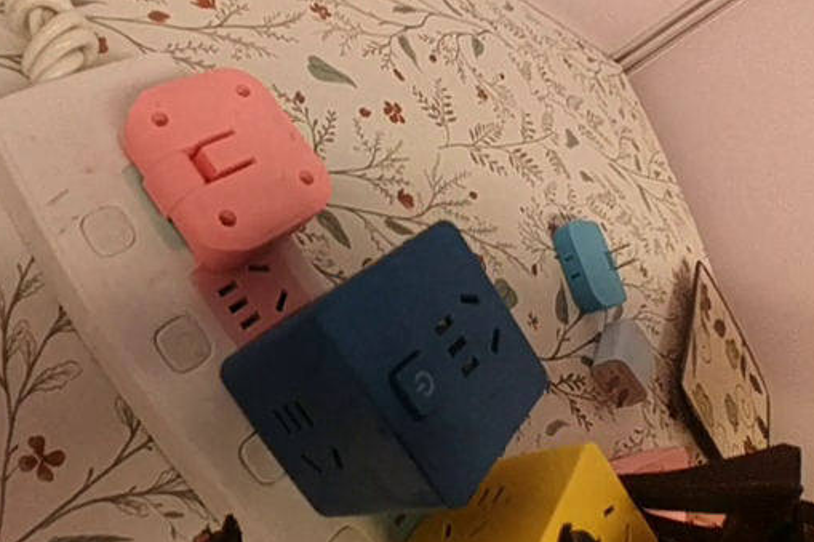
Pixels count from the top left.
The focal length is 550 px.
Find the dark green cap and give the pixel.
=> dark green cap not visible
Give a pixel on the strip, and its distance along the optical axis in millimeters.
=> (69, 179), 144 millimetres
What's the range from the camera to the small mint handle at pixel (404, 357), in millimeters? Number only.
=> not in the image
